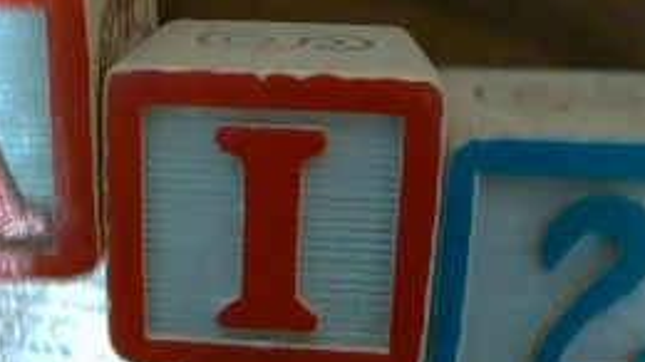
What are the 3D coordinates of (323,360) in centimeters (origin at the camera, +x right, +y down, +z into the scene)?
(0.0, 1.6, 7.6)

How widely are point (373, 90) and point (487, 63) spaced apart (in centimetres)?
3.5

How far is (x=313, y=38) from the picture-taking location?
0.278ft

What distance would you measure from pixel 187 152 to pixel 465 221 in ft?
0.081

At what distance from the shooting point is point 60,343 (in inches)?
4.32

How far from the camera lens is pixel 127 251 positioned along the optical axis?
7.2 centimetres

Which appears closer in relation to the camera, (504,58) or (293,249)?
(293,249)

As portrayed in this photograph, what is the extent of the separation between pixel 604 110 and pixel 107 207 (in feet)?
0.157

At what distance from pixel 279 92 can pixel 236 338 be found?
24mm

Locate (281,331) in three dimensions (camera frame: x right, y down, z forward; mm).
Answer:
(-4, 14, 75)

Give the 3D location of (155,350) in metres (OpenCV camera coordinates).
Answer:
(-0.016, 0.016, 0.076)

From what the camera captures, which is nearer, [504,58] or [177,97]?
[177,97]

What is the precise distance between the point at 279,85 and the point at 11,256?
0.098 feet

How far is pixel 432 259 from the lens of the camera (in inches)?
2.90

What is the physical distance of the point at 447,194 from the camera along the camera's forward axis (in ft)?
0.234

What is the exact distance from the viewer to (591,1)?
0.315 ft

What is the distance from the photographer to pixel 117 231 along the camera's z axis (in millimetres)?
72

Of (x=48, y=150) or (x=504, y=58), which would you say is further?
(x=504, y=58)

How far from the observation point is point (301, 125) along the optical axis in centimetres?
6.9

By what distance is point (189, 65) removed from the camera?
0.223ft
